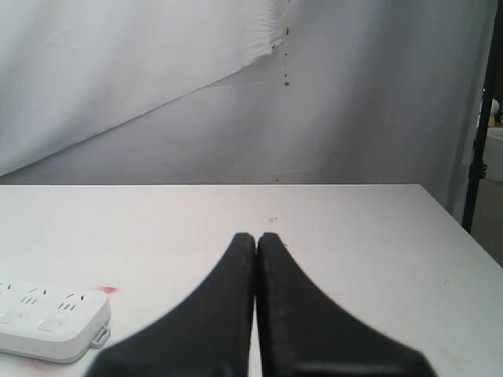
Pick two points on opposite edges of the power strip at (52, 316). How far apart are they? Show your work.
True span: about 7.8 cm
Endpoints: (47, 361), (57, 286)
Span in the image = sqrt((57 - 47)^2 + (361 - 286)^2) = 76 px
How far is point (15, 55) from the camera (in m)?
0.82
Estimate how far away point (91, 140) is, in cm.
92.4
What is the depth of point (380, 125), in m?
0.88
